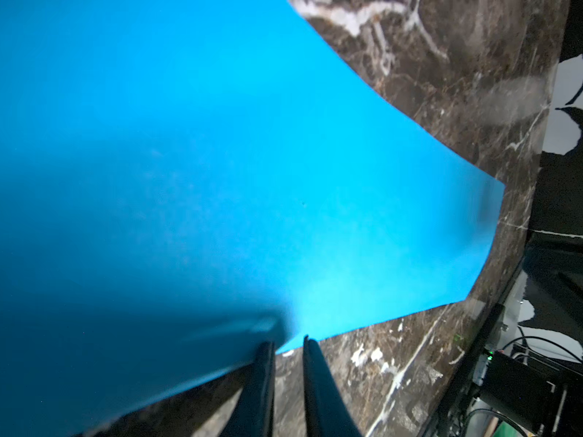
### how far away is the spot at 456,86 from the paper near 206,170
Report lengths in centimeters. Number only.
17.5

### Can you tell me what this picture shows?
A bright blue sheet lies on a dark brown marbled surface with pale veins, with two dark gripper fingertips at the bottom edge and some dark items and cables off to the right.

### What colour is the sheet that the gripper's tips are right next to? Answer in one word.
Blue

